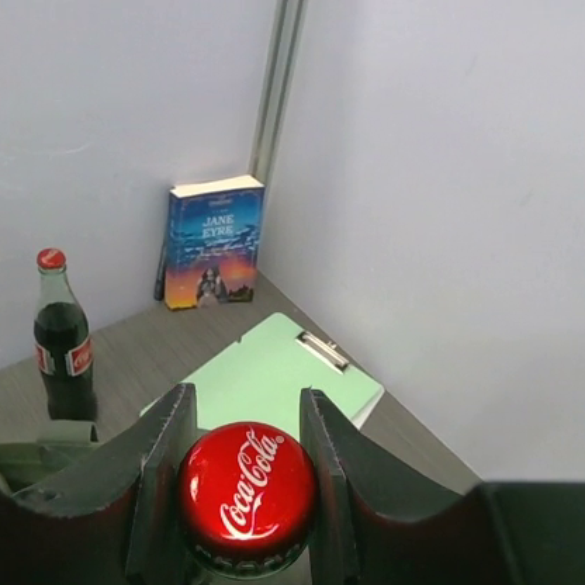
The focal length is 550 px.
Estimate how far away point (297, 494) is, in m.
0.10
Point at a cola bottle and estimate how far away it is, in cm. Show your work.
Location: (62, 324)
Edges: (35, 338), (88, 331)
Span in pixels = sqrt((88 - 35)^2 + (338 - 331)^2) = 53 px
True span: about 5.7 cm
Depth = focal length * true span / span in pixels = 550 * 5.7 / 53 = 59.2 cm
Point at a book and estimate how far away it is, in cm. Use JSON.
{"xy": [215, 218], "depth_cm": 84.0}
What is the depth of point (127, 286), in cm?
87.9
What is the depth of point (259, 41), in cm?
73.4
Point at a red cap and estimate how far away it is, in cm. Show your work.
Location: (246, 476)
Edges: (248, 422), (248, 567)
Span in pixels = 567 - 422 = 145 px
True span: about 2.6 cm
Depth = focal length * true span / span in pixels = 550 * 2.6 / 145 = 9.9 cm
